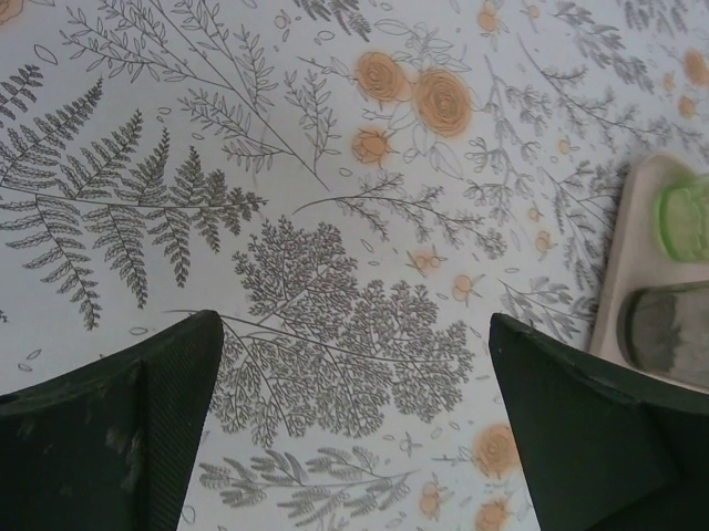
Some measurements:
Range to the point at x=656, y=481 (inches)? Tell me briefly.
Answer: Roughly 2.6 inches.
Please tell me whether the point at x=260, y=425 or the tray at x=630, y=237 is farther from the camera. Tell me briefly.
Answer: The tray at x=630, y=237.
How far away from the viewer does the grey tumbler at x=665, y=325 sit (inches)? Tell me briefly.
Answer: 10.4 inches.
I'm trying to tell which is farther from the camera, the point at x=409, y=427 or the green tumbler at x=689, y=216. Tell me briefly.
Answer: My answer is the green tumbler at x=689, y=216.
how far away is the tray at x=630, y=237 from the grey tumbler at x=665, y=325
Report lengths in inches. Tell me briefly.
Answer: Roughly 2.7 inches.
